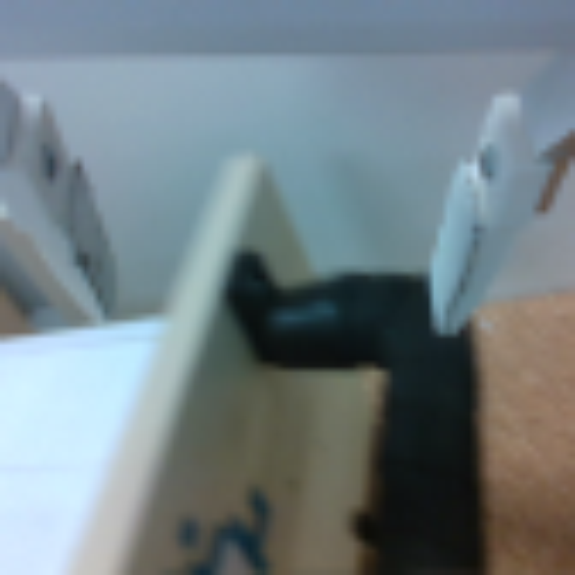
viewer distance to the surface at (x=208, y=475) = 21 cm
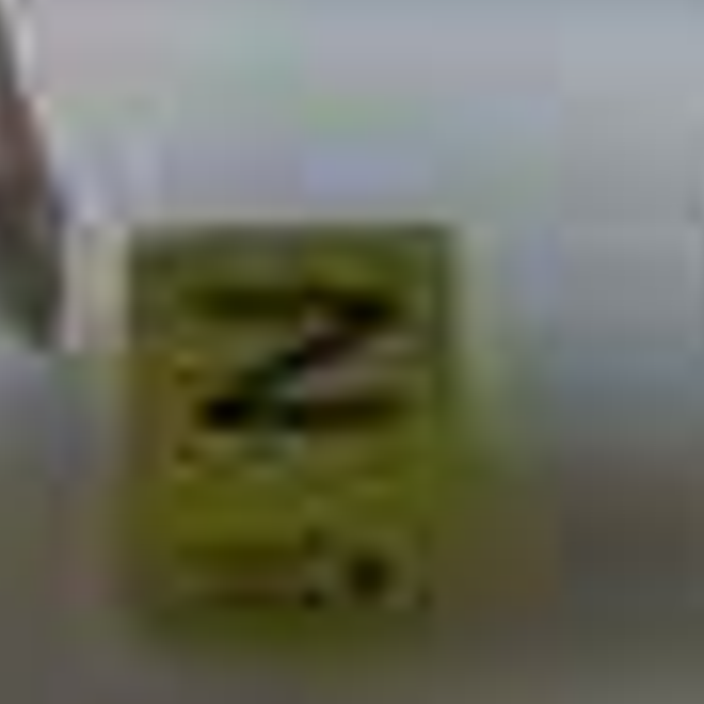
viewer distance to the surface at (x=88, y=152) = 23 cm
